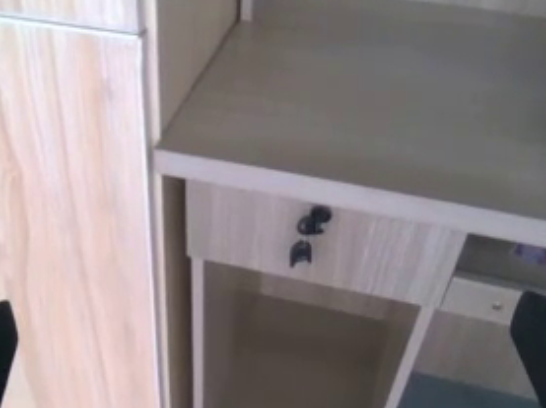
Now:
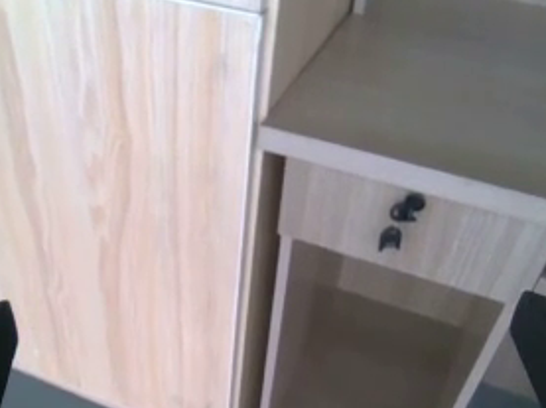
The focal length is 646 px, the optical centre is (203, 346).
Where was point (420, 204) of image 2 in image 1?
[326, 216]
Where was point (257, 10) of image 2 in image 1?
[135, 32]
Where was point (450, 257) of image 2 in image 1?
[362, 265]
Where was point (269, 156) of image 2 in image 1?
[168, 180]
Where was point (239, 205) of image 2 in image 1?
[144, 232]
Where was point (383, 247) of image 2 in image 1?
[295, 261]
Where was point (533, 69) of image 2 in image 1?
[423, 68]
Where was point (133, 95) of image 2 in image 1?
[17, 127]
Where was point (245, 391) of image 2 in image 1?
out of view
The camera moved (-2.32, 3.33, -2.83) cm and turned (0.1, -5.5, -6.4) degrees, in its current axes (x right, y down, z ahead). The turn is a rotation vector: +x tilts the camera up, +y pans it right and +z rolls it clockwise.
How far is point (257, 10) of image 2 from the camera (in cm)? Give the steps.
Same point in image 1: (135, 32)
Lens distortion: small
Corrected for the turn = (135, 32) rotated by (-0.1, 5.5, 6.4) degrees = (232, 32)
Shift in x = 232 - 257 = -25 px
Pixels from centre = 232 - 203 = 29 px
Depth = (focal length × move right - pixels from centre × move ahead) / shift = (646 × (-2.32) - 29 × (-2.83)) / (-25) = (-1498.72 - (-82.07)) / (-25) = -1416.65 / (-25) = 56.7 cm
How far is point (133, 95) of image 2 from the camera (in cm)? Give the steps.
Same point in image 1: (17, 127)
Lens distortion: small
Corrected for the turn = (17, 127) rotated by (-0.1, 5.5, 6.4) degrees = (107, 117)
Shift in x = 107 - 133 = -26 px
Pixels from centre = 107 - 203 = -96 px
Depth = (focal length × move right - pixels from centre × move ahead) / shift = (646 × (-2.32) - (-96) × (-2.83)) / (-26) = (-1498.72 - 271.68) / (-26) = -1770.4 / (-26) = 68.1 cm
